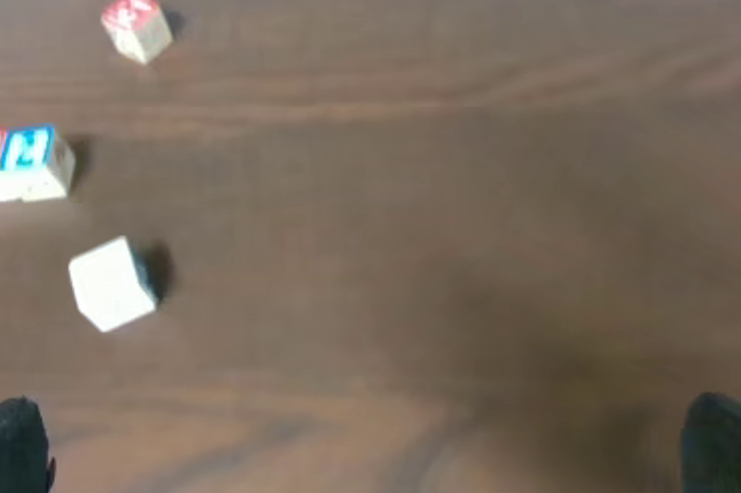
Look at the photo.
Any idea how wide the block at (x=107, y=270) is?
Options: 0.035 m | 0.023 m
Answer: 0.035 m
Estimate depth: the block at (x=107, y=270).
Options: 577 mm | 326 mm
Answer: 326 mm
